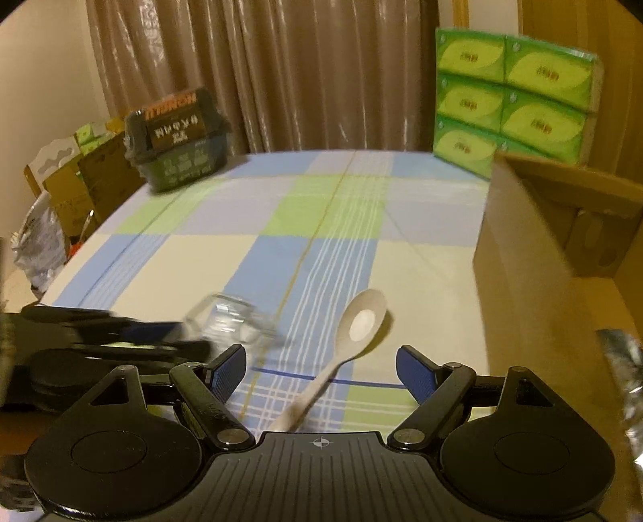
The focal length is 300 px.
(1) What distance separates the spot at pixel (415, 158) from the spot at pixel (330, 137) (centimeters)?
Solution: 92.2
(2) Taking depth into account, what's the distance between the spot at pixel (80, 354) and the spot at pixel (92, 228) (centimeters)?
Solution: 103.9
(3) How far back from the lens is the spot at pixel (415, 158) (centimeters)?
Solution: 47.9
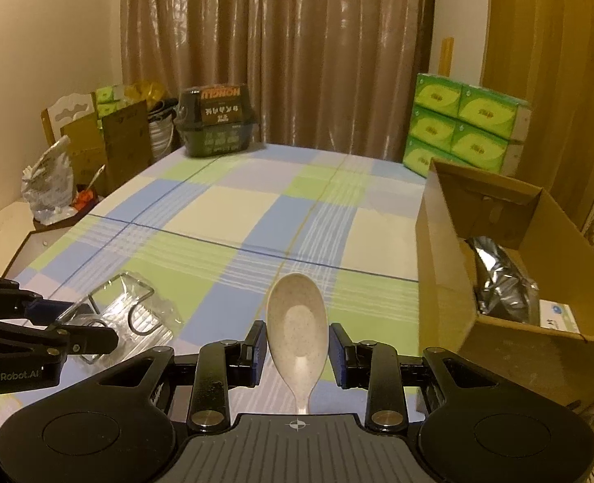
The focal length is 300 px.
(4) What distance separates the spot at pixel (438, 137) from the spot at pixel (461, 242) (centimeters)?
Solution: 27.4
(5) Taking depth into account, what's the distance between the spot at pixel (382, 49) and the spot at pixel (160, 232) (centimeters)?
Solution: 130.6
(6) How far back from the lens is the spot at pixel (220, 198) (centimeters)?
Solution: 53.6
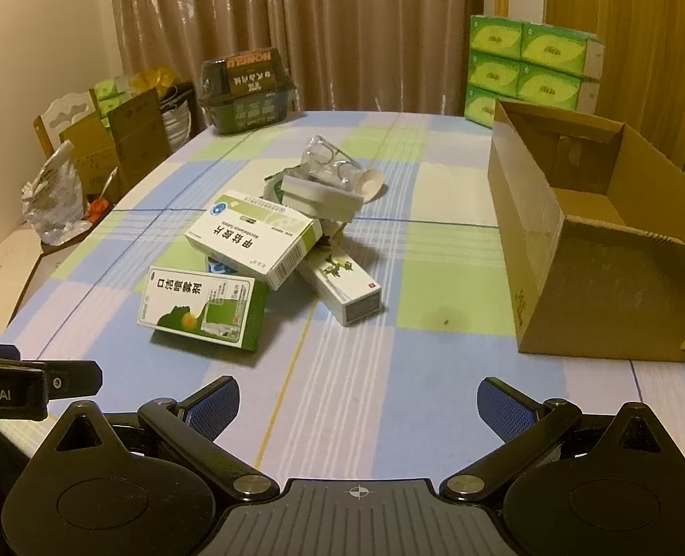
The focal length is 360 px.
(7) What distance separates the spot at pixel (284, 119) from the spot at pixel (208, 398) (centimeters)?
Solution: 75.6
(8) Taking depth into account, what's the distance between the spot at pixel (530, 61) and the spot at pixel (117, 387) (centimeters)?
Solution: 74.7
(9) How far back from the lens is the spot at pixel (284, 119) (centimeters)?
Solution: 74.5
